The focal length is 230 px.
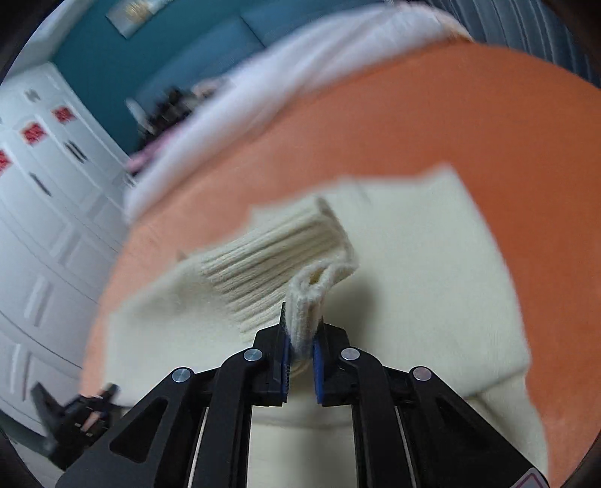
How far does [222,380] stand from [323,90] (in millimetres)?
726

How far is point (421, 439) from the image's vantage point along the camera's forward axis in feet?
0.141

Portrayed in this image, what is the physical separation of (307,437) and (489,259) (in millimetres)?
157

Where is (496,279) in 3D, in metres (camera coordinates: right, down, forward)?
(0.118, 0.015, 0.105)

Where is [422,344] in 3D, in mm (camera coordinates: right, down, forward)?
(67, 50, 111)

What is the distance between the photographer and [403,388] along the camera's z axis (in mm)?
63

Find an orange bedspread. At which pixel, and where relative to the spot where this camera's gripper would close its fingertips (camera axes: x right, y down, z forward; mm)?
[450,124], offset (184, -198, 85)

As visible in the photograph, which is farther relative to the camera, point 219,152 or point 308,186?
point 219,152

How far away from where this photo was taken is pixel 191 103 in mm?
735

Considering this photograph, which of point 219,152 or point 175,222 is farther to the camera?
point 219,152

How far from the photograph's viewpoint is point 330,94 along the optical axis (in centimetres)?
51.4

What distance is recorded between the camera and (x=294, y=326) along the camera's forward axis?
9.4cm

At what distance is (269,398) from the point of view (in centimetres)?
6.5

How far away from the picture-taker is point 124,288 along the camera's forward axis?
1.402 feet

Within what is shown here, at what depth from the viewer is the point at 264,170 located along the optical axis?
1.215 ft

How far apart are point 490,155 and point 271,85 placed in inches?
23.55

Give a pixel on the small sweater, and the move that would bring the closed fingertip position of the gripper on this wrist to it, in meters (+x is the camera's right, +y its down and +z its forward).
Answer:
[413, 285], offset (0.068, -0.017, 0.005)

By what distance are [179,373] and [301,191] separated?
0.786 feet

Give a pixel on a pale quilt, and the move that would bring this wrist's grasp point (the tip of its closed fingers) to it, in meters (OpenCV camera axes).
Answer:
(300,63), offset (-0.005, -0.602, 0.394)

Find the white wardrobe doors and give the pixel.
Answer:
(41, 210)

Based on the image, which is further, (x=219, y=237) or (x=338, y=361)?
(x=219, y=237)
